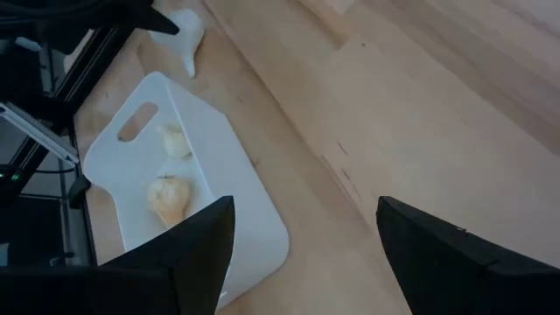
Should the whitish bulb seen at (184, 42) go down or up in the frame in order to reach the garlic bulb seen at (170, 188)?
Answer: down
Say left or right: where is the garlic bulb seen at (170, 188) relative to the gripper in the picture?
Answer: left
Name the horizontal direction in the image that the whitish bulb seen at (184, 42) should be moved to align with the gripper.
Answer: right
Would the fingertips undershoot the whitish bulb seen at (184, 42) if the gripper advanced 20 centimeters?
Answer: Yes.
